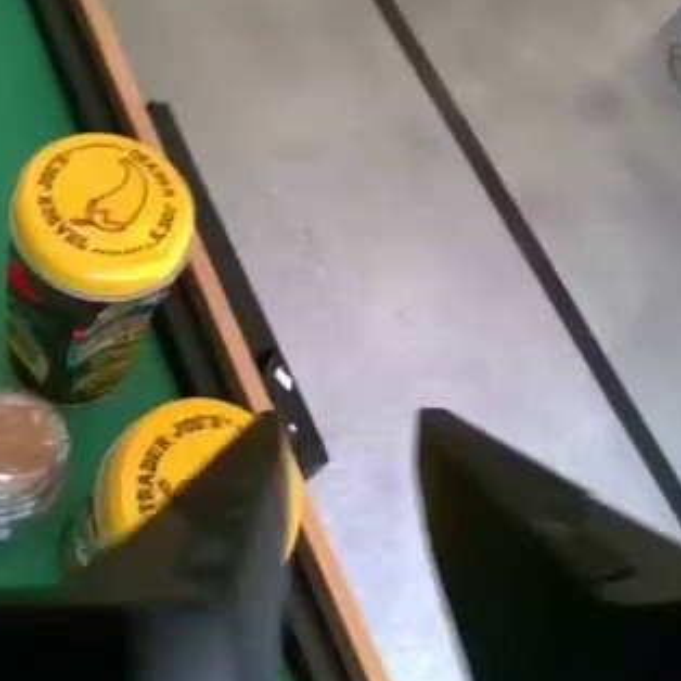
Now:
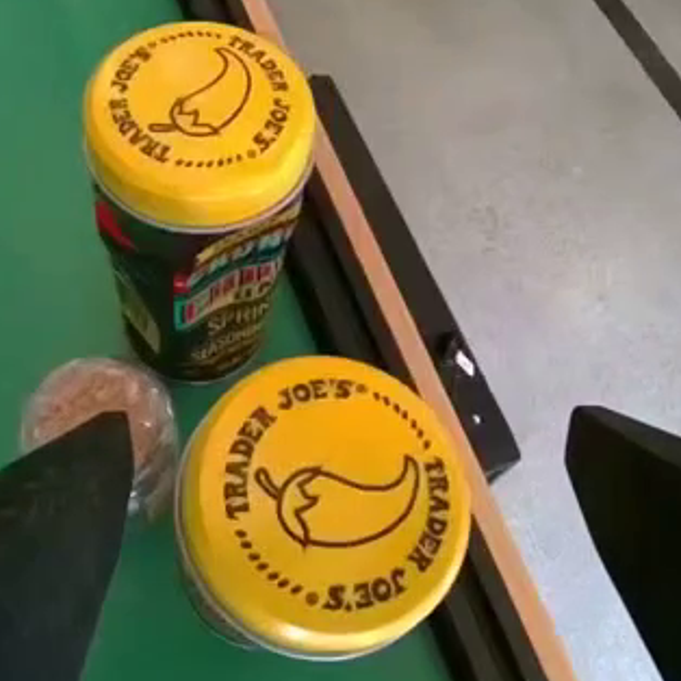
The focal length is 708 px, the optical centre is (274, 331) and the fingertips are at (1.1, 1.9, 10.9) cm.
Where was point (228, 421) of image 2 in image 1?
[138, 446]
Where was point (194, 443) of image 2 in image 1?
[109, 462]
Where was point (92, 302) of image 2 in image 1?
out of view
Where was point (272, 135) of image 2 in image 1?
[163, 231]
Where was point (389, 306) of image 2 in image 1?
[232, 343]
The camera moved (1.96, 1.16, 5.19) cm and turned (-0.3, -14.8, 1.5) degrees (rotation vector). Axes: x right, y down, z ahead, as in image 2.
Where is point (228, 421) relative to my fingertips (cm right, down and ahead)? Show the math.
Same point in image 1: (138, 446)
Lens distortion: small
With the camera's turn undone = (138, 446) rotated by (0.3, 14.8, -1.5) degrees = (326, 442)
Parallax in x = 326 - 228 = 98 px
Pixels from centre = 326 - 274 = 52 px
Depth = (focal length * move right - pixels from centre * move ahead) / parallax = (708 * 1.96 - 52 * 5.19) / 98 = (1387.68 - 269.88) / 98 = 1117.8 / 98 = 11.4 cm
Right of the camera = (x - centre x) * depth / focal length = (228 - 274) * 11.4 / 708 = -0.7 cm
Down from the camera = (y - centre y) * depth / focal length = (421 - 331) * 11.4 / 708 = 1.4 cm
Offset = (right, down, depth) - fingertips = (-0.7, 1.4, 11.4) - (1.1, 1.9, 10.9) = (-1.8, -0.5, 0.5) cm
Between the fingers? maybe
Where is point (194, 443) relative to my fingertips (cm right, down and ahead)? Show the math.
Same point in image 1: (109, 462)
Lens distortion: small
With the camera's turn undone = (109, 462) rotated by (0.3, 14.8, -1.5) degrees = (298, 457)
Parallax in x = 298 - 194 = 104 px
Pixels from centre = 298 - 274 = 24 px
Depth = (focal length * move right - pixels from centre * move ahead) / parallax = (708 * 1.96 - 24 * 5.19) / 104 = (1387.68 - 124.56) / 104 = 1263.12 / 104 = 12.1 cm
Right of the camera = (x - centre x) * depth / focal length = (194 - 274) * 12.1 / 708 = -1.4 cm
Down from the camera = (y - centre y) * depth / focal length = (443 - 331) * 12.1 / 708 = 1.9 cm
Offset = (right, down, depth) - fingertips = (-1.4, 1.9, 12.1) - (1.1, 1.9, 10.9) = (-2.5, 0.0, 1.2) cm
Between the fingers? maybe
